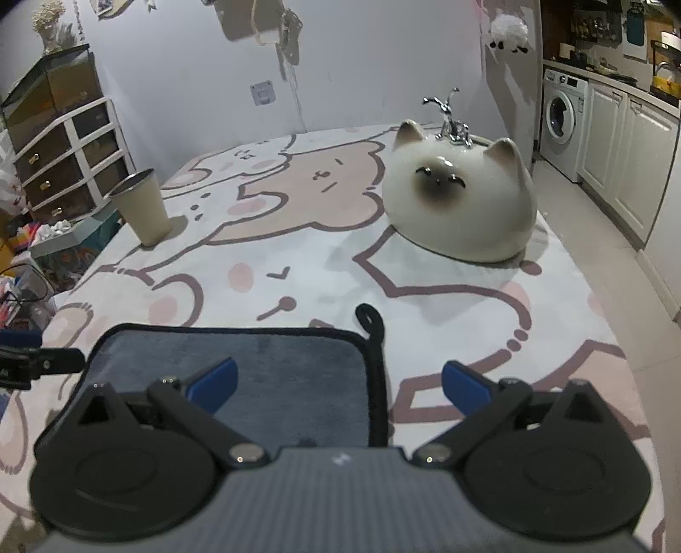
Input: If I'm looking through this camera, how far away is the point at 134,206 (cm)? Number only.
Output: 37.5
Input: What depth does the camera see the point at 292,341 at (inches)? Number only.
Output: 9.9
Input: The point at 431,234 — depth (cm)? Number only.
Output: 30.2
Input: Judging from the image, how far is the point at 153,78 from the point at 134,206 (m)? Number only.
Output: 0.542
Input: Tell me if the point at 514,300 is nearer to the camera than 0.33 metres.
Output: yes
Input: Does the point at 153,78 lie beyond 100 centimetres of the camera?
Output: no
